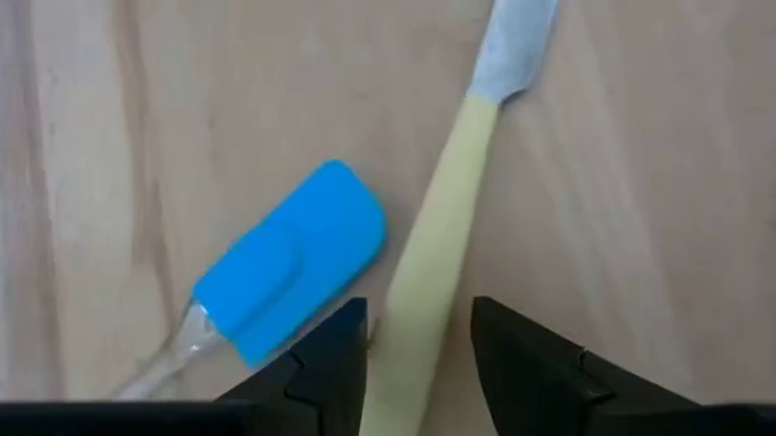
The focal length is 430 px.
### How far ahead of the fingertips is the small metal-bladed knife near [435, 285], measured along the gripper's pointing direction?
0.7cm

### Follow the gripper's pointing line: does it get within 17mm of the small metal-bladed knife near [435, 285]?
yep

